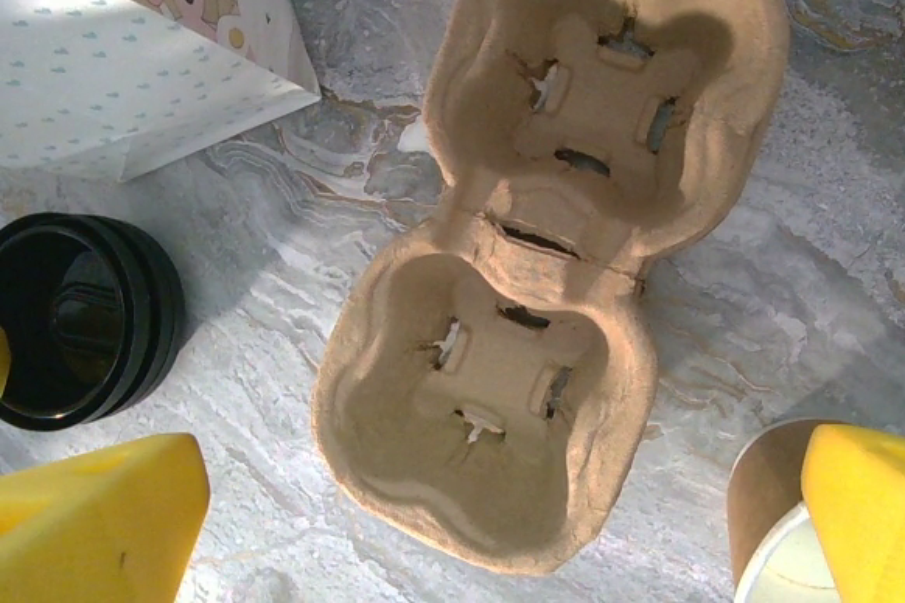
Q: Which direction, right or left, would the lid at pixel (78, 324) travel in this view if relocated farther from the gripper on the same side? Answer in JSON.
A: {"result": "left"}
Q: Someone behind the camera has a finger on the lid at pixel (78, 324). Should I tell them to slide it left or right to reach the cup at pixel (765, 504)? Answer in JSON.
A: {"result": "right"}
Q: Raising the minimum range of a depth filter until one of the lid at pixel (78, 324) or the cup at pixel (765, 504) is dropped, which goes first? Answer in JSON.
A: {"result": "the cup"}
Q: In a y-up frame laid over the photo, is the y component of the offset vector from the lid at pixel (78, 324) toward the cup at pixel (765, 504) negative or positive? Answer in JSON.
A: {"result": "negative"}
